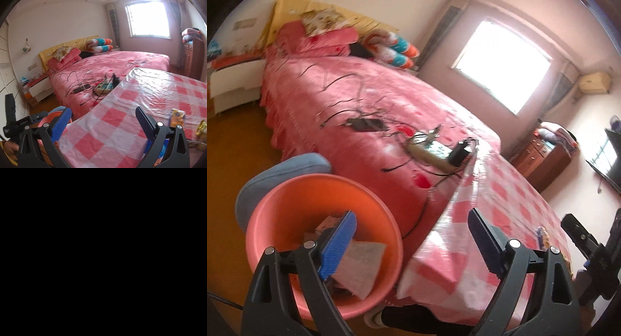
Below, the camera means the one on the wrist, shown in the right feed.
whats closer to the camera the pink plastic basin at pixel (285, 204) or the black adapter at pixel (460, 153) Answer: The pink plastic basin.
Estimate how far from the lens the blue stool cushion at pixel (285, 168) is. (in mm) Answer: 227 mm.
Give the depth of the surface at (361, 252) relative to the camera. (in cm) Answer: 22.8 cm.
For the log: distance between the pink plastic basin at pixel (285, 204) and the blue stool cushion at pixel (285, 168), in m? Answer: 0.083 m.
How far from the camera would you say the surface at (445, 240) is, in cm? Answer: 18.2 cm.
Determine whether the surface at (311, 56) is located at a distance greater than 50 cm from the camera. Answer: Yes.
